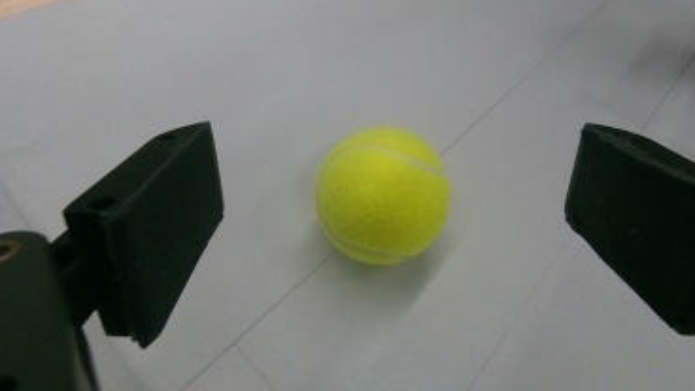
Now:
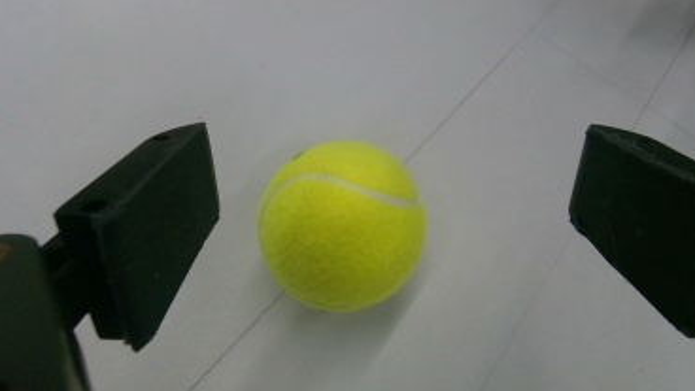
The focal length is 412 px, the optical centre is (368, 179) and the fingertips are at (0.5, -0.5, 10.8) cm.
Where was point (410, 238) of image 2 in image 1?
[438, 197]
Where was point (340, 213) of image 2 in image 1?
[384, 170]
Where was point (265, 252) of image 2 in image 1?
[321, 209]
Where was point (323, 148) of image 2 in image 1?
[371, 130]
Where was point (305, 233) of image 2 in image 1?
[356, 186]
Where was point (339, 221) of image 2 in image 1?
[383, 176]
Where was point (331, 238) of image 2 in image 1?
[376, 189]
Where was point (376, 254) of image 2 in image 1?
[411, 204]
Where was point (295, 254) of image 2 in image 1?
[348, 202]
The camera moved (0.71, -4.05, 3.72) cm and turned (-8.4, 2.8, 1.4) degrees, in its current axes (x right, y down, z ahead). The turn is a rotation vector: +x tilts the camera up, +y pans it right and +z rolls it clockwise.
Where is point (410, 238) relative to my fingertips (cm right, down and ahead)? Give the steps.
Same point in image 1: (438, 197)
Lens distortion: small
With the camera's turn undone = (438, 197) rotated by (8.4, -2.8, -1.4) degrees = (417, 135)
Shift in y = 135 - 238 = -103 px
Pixels from centre = 135 - 179 = -44 px
Depth = (focal length * move down - pixels from centre * move ahead) / shift = (412 * (-4.05) - (-44) * 3.72) / (-103) = (-1668.6 - (-163.68)) / (-103) = -1504.92 / (-103) = 14.6 cm
Right of the camera = (x - centre x) * depth / focal length = (410 - 368) * 14.6 / 412 = 1.5 cm
Down from the camera = (y - centre y) * depth / focal length = (238 - 179) * 14.6 / 412 = 2.1 cm
From the fingertips = (right, down, depth) - fingertips = (1.5, 2.1, 14.6) - (0.5, -0.5, 10.8) = (1.0, 2.6, 3.8) cm
Is that point where the fingertips would close? no
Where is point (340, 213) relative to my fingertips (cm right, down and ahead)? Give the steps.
Same point in image 1: (384, 170)
Lens distortion: small
With the camera's turn undone = (384, 170) rotated by (8.4, -2.8, -1.4) degrees = (363, 109)
Shift in y = 109 - 213 = -104 px
Pixels from centre = 109 - 179 = -70 px
Depth = (focal length * move down - pixels from centre * move ahead) / shift = (412 * (-4.05) - (-70) * 3.72) / (-104) = (-1668.6 - (-260.4)) / (-104) = -1408.2 / (-104) = 13.5 cm
Right of the camera = (x - centre x) * depth / focal length = (340 - 368) * 13.5 / 412 = -0.9 cm
Down from the camera = (y - centre y) * depth / focal length = (213 - 179) * 13.5 / 412 = 1.1 cm
From the fingertips = (right, down, depth) - fingertips = (-0.9, 1.1, 13.5) - (0.5, -0.5, 10.8) = (-1.4, 1.6, 2.7) cm
Is that point where the fingertips would close? no
